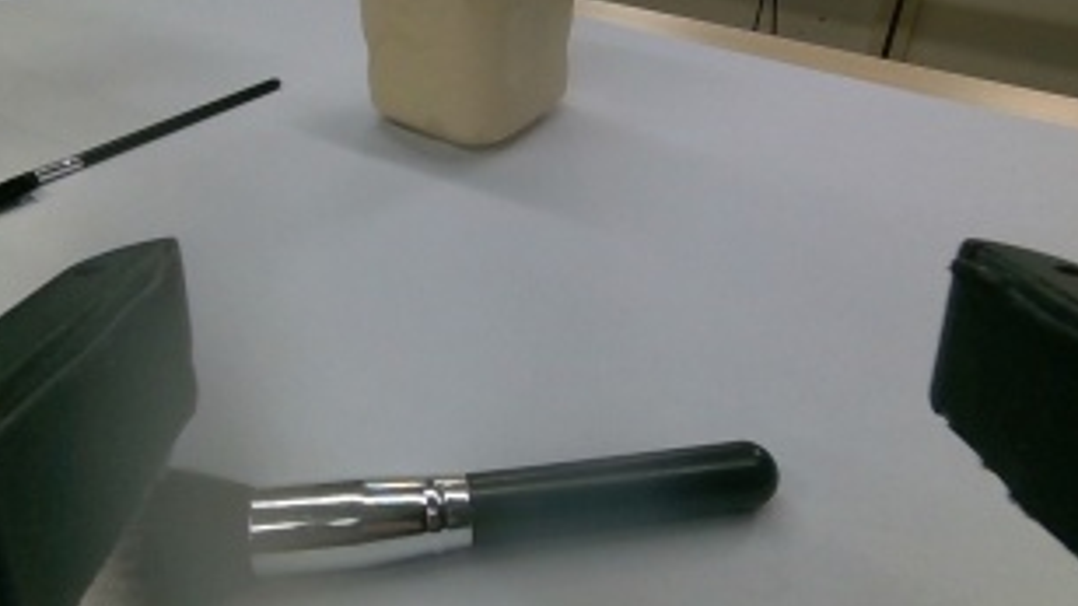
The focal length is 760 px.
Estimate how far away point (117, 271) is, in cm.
7.8
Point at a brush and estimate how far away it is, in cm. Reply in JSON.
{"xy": [222, 534], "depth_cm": 19.0}
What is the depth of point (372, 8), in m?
0.342
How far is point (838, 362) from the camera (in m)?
0.240
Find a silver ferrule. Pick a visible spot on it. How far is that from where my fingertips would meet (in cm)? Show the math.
Where the fingertips would meet: pixel (552, 256), depth ≈ 11.2 cm
Silver ferrule: pixel (348, 523), depth ≈ 17.6 cm
Ahead = object depth − fingertip depth = 17.6 − 11.2 = 6.4 cm
Right of the fingertips ≈ -4.2 cm
Down from the fingertips ≈ 6.6 cm
Total distance = √(ahead² + right² + down²) = √(6.4² + (-4.2)² + 6.6²) = 10.1 cm
